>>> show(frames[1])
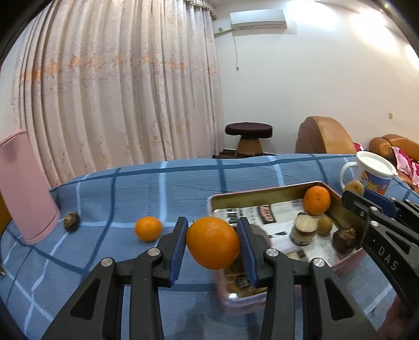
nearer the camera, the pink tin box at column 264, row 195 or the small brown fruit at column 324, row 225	small brown fruit
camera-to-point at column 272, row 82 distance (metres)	1.908
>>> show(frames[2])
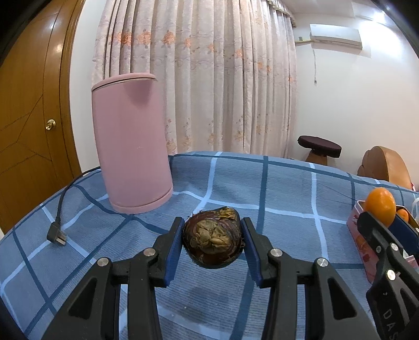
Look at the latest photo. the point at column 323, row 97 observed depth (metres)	1.721
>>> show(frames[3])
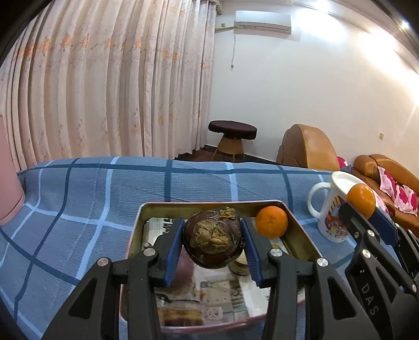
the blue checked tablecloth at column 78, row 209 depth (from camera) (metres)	0.206
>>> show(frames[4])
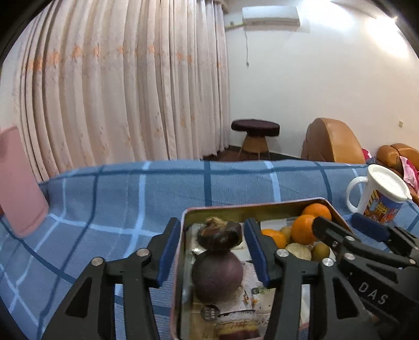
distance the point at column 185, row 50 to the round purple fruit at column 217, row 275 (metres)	1.806
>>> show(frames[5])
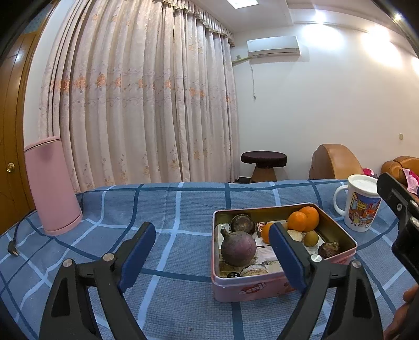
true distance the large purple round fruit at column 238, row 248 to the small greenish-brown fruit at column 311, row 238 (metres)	0.130
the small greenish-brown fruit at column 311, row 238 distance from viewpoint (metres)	0.212
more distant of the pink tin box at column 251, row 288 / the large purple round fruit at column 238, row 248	large purple round fruit
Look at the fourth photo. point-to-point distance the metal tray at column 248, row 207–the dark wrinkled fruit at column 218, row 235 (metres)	0.094
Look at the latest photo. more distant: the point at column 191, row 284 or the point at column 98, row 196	point at column 98, row 196
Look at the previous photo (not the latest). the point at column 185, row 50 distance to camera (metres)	1.230
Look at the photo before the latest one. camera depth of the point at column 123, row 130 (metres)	1.001
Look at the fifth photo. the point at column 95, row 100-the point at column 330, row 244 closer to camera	point at column 330, row 244
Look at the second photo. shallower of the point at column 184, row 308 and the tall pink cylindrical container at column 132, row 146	point at column 184, row 308
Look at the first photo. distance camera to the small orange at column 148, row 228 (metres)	0.203
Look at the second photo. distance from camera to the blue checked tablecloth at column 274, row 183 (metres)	0.293
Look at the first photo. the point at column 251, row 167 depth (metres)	0.290
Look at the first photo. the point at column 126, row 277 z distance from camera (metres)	0.063
